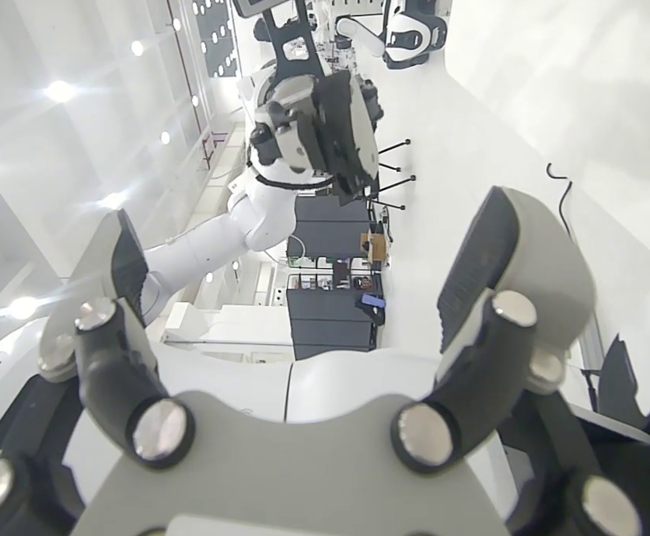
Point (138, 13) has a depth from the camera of 16 feet.
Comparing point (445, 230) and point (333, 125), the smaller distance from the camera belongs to point (333, 125).
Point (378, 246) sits 16 feet from the camera.
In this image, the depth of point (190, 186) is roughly 22 feet.
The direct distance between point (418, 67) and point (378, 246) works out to 8 feet.
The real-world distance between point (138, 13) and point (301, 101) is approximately 23 feet.
